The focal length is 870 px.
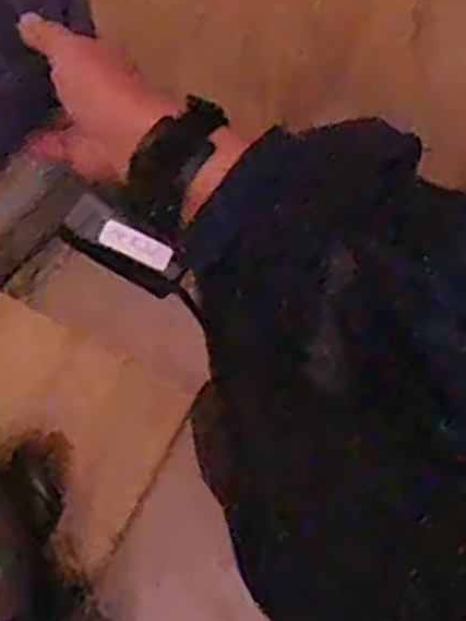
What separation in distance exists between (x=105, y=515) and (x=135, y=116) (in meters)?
0.55

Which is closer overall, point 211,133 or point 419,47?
point 211,133

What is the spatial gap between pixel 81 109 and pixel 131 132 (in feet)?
0.12

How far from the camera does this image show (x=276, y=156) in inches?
17.29

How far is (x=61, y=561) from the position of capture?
2.998 feet

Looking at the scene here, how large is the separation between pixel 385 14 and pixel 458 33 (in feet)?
0.20

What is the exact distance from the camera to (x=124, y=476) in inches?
36.87

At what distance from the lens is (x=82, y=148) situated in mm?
499

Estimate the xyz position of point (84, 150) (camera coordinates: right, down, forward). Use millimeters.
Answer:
(-86, -93, 499)

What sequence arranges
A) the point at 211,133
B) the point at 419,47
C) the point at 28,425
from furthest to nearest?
the point at 28,425 → the point at 419,47 → the point at 211,133

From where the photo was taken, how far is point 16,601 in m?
0.90

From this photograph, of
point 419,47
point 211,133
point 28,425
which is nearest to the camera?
point 211,133

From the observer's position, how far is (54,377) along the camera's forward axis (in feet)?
3.10

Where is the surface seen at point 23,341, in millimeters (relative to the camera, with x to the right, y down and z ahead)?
(-220, 28, 950)

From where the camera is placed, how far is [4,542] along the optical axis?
35.80 inches

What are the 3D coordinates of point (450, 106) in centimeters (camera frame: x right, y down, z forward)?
(15.6, -14.5, 60.1)

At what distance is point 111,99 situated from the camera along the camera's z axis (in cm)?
48.2

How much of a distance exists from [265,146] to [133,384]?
568mm

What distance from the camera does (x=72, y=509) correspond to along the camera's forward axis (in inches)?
36.40

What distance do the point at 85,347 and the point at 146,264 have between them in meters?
0.53

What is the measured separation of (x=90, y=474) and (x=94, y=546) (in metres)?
0.07
